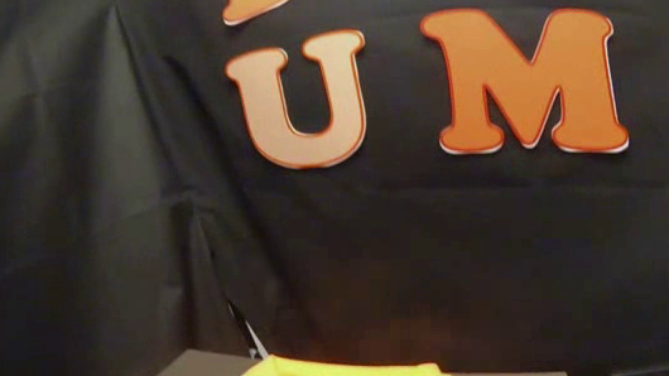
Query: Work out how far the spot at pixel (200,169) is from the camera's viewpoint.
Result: About 96.7 centimetres.
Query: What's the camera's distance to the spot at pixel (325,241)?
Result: About 92.4 centimetres.
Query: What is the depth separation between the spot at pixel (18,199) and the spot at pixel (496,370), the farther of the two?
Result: About 26.5 centimetres.
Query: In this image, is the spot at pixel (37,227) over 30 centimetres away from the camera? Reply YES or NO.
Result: YES.
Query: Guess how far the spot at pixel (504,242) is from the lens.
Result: About 78.0 centimetres.
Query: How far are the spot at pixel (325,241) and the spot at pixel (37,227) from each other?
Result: About 62.4 centimetres.
